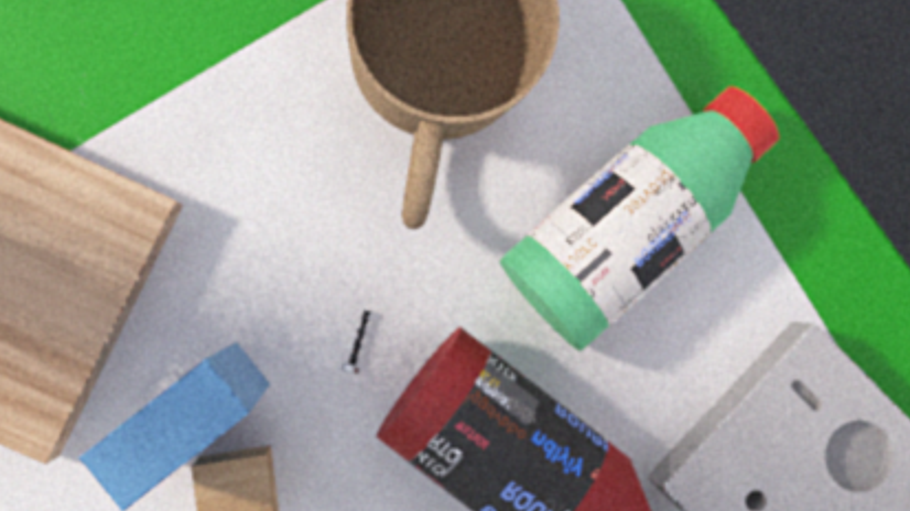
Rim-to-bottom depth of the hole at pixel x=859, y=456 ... 0.010 m
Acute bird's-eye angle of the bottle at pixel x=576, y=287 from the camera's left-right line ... 41°
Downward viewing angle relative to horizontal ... 85°
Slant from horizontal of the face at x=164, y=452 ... 0°
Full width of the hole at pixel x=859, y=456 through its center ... 0.030 m
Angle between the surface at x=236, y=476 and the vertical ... 90°
